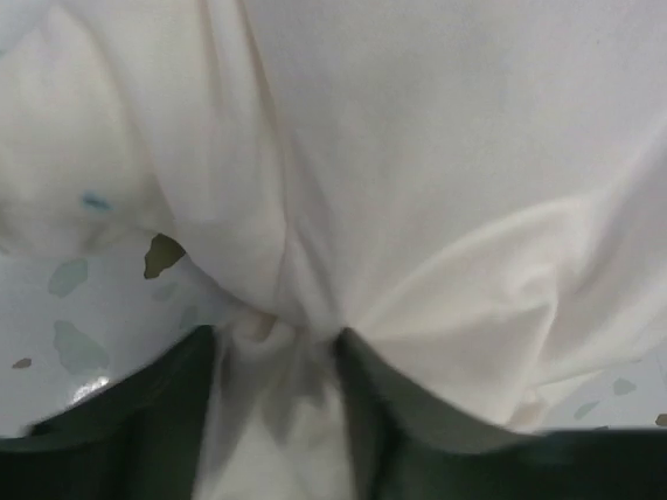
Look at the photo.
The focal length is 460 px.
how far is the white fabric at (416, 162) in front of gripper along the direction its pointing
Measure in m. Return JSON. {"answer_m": 0.041}
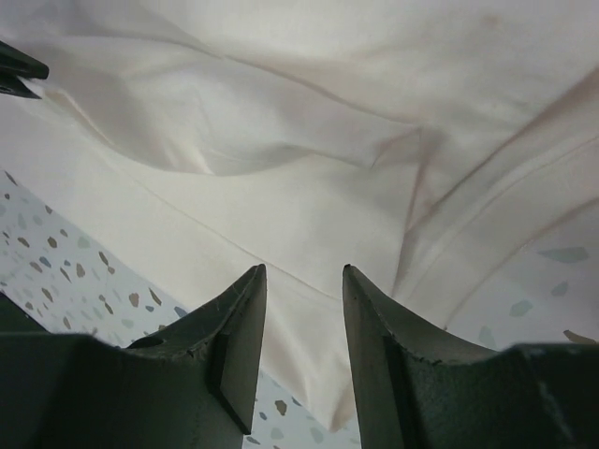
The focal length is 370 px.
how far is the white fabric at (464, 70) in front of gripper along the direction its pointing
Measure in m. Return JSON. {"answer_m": 0.058}
